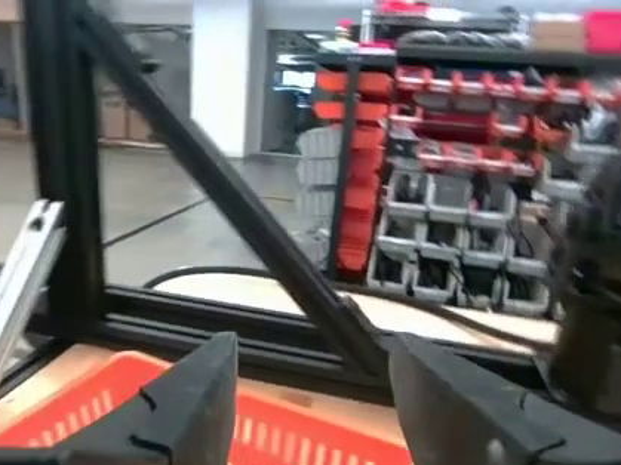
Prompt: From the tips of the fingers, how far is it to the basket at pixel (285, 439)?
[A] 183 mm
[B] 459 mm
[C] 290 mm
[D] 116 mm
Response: D

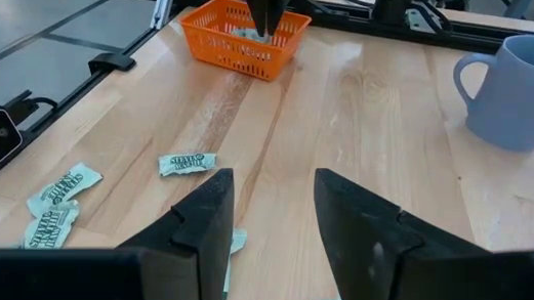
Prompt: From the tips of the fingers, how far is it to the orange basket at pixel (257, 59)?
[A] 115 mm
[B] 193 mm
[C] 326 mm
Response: C

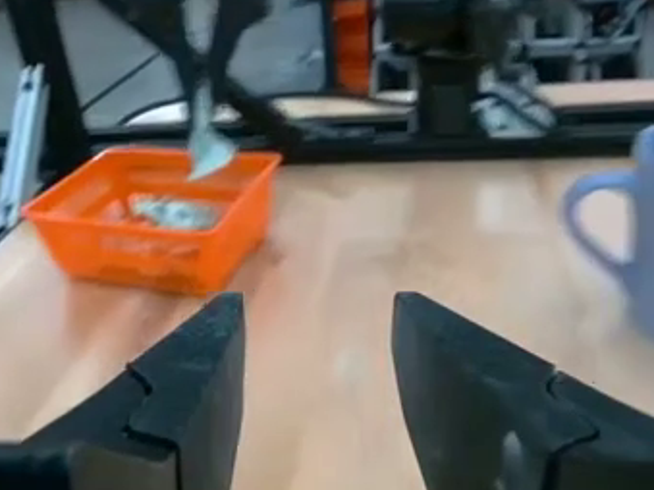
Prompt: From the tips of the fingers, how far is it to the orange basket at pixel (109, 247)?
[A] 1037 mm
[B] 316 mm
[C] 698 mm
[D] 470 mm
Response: B

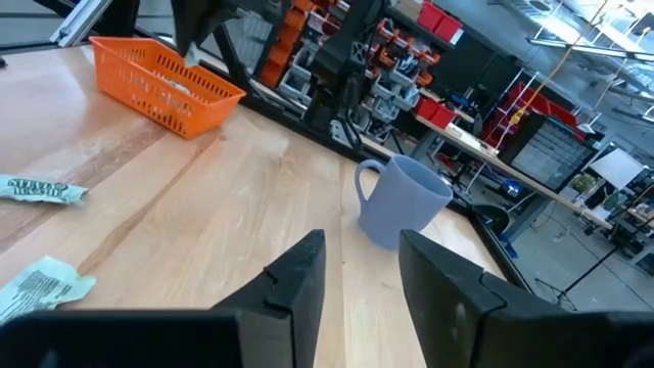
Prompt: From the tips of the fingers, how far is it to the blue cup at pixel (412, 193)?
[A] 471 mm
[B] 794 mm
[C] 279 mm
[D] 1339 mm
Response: C

